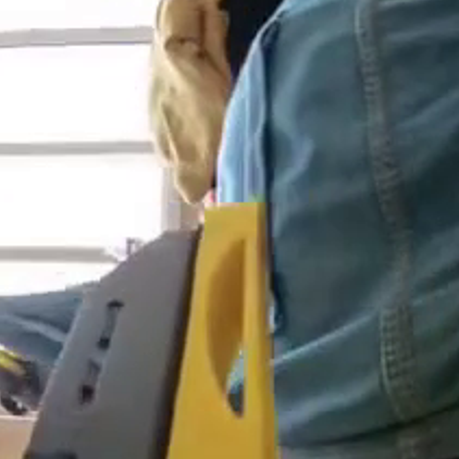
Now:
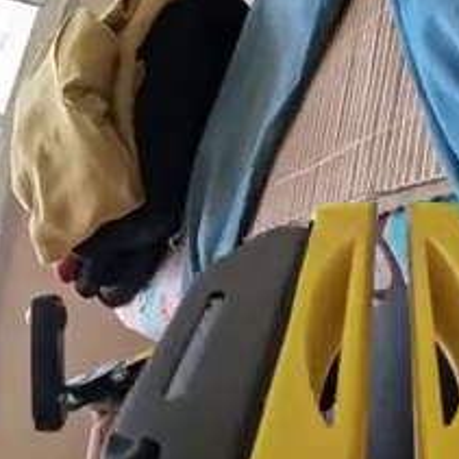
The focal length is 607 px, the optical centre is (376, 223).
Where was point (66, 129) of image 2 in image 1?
[176, 81]
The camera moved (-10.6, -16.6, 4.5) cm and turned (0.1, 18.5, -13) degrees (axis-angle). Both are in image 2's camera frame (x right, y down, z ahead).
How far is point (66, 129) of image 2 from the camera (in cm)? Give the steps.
Match in image 1: (176, 81)
Lens distortion: too large to triangulate
Depth by eye ≈ 58.2 cm
